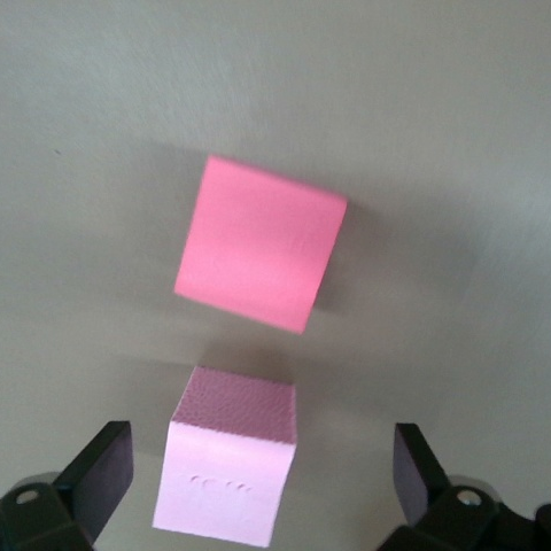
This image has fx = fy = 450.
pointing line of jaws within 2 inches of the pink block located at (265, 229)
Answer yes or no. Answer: no
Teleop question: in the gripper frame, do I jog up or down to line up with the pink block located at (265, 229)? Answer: up
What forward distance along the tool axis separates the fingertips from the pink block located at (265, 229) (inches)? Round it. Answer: approx. 1 inch
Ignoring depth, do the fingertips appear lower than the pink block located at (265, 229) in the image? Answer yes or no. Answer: yes
